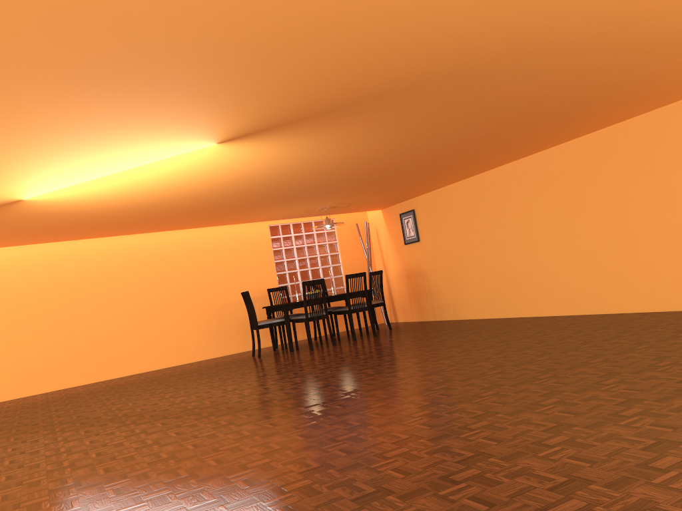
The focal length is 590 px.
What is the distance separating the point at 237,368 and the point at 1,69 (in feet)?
14.4

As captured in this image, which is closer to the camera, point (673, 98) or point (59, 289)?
point (673, 98)

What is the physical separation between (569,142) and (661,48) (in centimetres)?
247

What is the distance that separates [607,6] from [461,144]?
2475 millimetres

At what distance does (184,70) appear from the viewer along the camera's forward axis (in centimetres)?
258

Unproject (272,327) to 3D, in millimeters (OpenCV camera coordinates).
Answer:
(-825, 857, 7069)

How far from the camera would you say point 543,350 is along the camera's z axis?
4.12 metres

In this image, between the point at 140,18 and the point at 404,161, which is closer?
the point at 140,18

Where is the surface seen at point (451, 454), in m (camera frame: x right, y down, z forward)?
(0.40, 0.73, 2.17)

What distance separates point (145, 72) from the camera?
253cm

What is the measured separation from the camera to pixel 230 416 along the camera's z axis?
3609 millimetres

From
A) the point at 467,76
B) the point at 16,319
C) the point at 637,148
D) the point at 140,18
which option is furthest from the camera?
the point at 16,319

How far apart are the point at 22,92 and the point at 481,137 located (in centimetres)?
352

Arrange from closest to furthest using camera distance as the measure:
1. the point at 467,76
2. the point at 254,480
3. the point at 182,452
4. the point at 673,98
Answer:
1. the point at 254,480
2. the point at 182,452
3. the point at 467,76
4. the point at 673,98

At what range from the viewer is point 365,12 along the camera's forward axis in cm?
231

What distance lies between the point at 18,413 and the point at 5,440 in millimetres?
1535

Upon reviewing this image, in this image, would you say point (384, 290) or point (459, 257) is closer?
point (459, 257)

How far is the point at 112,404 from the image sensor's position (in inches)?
196

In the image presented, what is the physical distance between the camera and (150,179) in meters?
4.52

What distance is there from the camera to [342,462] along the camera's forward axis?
7.51 ft

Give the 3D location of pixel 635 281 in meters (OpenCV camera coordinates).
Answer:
(2.66, 0.24, 5.34)

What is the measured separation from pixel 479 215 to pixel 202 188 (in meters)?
3.43

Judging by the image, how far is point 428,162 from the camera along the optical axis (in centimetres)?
567
